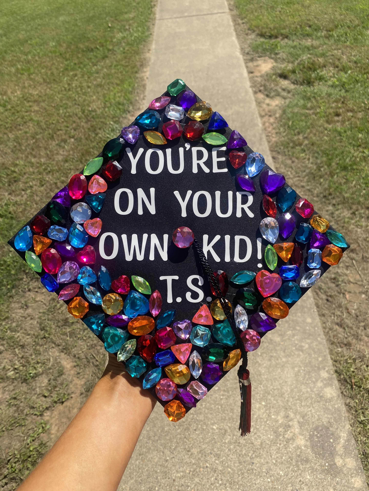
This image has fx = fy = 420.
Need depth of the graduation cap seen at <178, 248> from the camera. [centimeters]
Estimated at 42.0 centimeters.
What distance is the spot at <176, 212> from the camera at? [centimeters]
42.0 centimeters from the camera.
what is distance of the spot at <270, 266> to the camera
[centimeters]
41.3 centimeters from the camera.
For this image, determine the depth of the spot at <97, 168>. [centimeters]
Around 41.2 centimeters.
